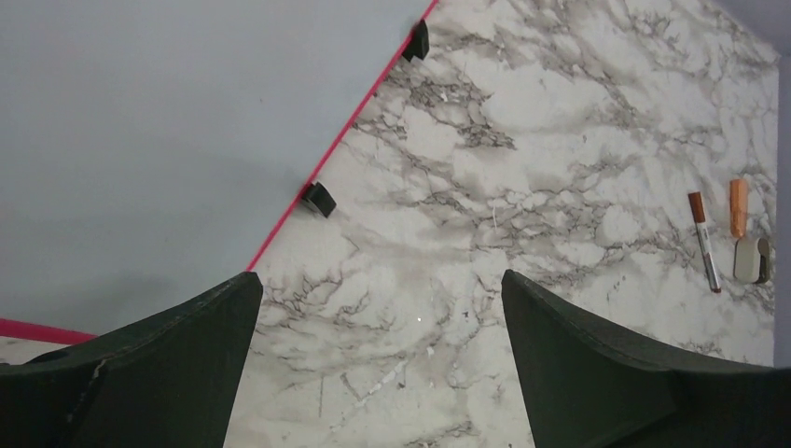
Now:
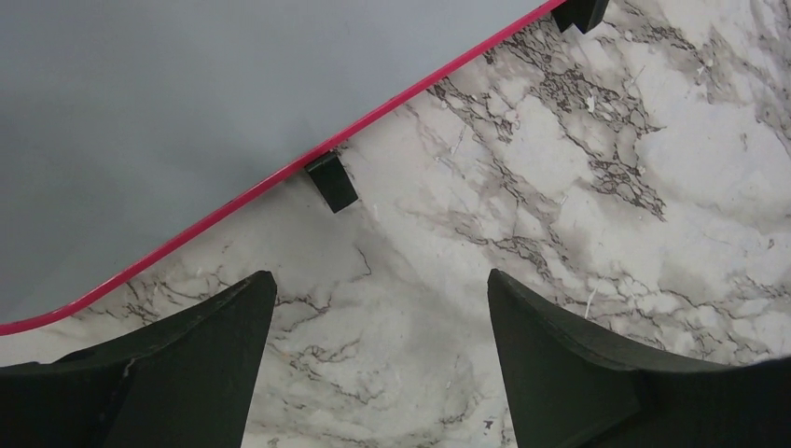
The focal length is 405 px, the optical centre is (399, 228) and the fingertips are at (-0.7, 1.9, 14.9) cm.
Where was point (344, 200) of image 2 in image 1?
[329, 208]
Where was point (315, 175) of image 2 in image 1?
[311, 200]
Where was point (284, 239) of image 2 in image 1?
[300, 248]
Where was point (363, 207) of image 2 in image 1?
[338, 210]
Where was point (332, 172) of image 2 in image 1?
[320, 194]
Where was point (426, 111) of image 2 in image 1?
[351, 139]
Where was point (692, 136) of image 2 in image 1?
[511, 92]
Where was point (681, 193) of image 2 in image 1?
[519, 129]
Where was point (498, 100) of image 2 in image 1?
[389, 116]
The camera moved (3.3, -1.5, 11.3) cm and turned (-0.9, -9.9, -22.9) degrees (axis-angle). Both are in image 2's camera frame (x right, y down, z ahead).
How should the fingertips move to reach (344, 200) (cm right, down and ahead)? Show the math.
Match in image 1: (329, 208)
Lens distortion: small
Corrected for the turn = (329, 208) rotated by (0.9, 9.9, 22.9) degrees = (412, 190)
Disparity in x = 412 - 344 = 68 px
Pixels from centre = 412 - 399 = 13 px
Depth = (focal length * move right - pixels from centre * move ahead) / disparity = (405 * 3.3 - 13 * 11.3) / 68 = (1336.5 - 146.9) / 68 = 1189.6 / 68 = 17.5 cm
Right of the camera = (x - centre x) * depth / focal length = (344 - 399) * 17.5 / 405 = -2.4 cm
Down from the camera = (y - centre y) * depth / focal length = (200 - 228) * 17.5 / 405 = -1.2 cm
From the fingertips = (right, down, depth) - fingertips = (-2.4, -1.2, 17.5) - (-0.7, 1.9, 14.9) = (-1.7, -3.1, 2.6) cm
Between the fingers? no
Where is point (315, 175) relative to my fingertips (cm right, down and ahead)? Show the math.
Match in image 1: (311, 200)
Lens distortion: small
Corrected for the turn = (311, 200) rotated by (0.9, 9.9, 22.9) degrees = (399, 177)
Disparity in x = 399 - 315 = 84 px
Pixels from centre = 399 - 399 = 0 px
Depth = (focal length * move right - pixels from centre * move ahead) / disparity = (405 * 3.3 - 0 * 11.3) / 84 = (1336.5 - 0) / 84 = 1336.5 / 84 = 15.9 cm
Right of the camera = (x - centre x) * depth / focal length = (315 - 399) * 15.9 / 405 = -3.3 cm
Down from the camera = (y - centre y) * depth / focal length = (175 - 228) * 15.9 / 405 = -2.1 cm
From the fingertips = (right, down, depth) - fingertips = (-3.3, -2.1, 15.9) - (-0.7, 1.9, 14.9) = (-2.6, -4.0, 1.0) cm
Between the fingers? no
